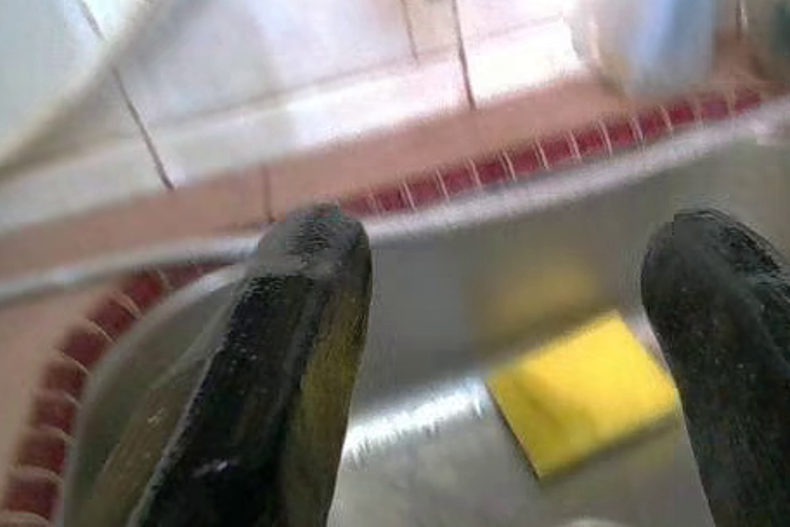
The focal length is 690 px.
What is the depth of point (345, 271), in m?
0.084
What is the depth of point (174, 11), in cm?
36.2
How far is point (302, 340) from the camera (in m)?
0.067
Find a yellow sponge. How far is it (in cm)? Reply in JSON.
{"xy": [593, 385], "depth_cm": 40.3}
